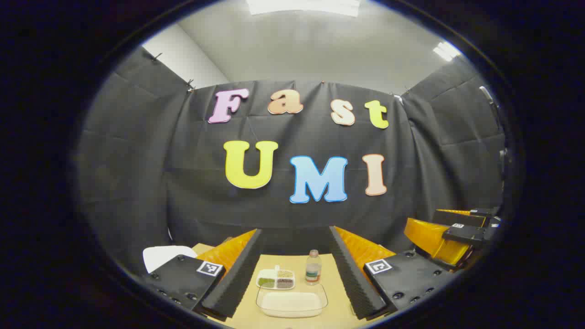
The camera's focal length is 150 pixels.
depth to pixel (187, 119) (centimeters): 88
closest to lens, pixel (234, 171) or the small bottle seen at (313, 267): small bottle seen at (313, 267)
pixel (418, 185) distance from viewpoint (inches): 25
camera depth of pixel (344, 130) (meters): 0.89
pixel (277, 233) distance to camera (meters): 0.85
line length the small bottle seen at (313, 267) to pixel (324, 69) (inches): 99
